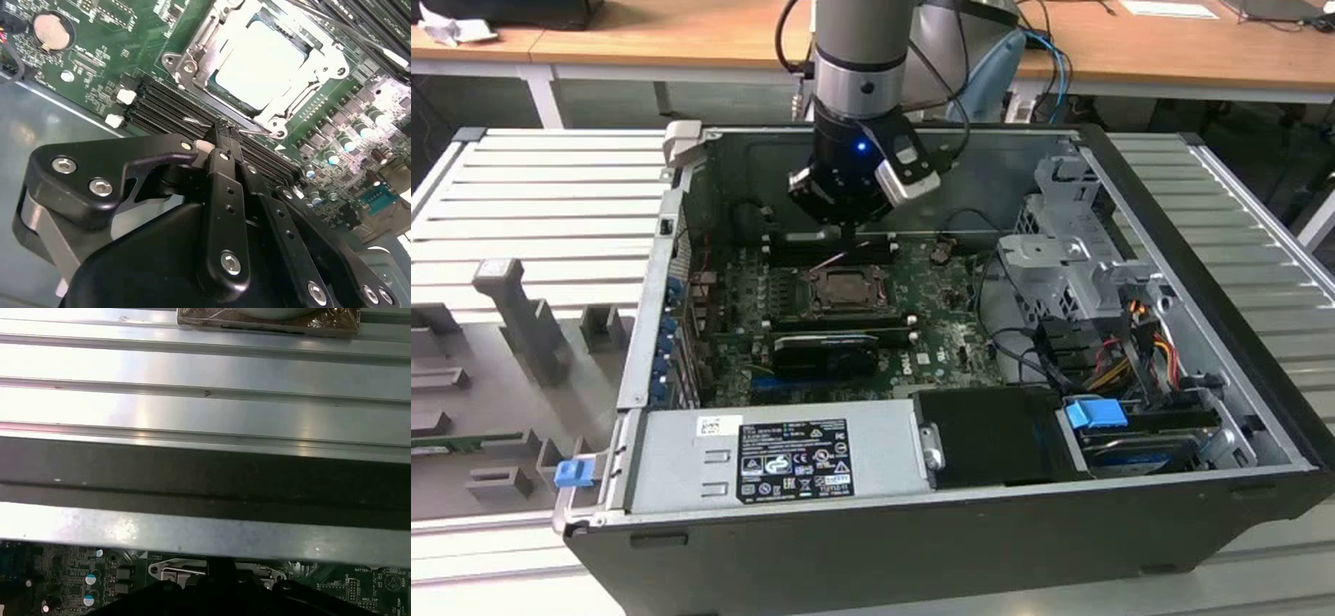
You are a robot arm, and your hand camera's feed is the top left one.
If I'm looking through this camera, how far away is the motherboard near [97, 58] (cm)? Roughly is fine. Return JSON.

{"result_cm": 16}

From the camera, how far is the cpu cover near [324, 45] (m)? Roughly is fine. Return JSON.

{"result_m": 0.15}

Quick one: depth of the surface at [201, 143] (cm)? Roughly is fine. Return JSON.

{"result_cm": 13}

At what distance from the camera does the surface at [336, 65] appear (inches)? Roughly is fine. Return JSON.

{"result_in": 6}

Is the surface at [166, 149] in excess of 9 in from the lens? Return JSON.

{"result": false}

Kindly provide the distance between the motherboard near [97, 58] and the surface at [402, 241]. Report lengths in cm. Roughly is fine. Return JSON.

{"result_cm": 25}

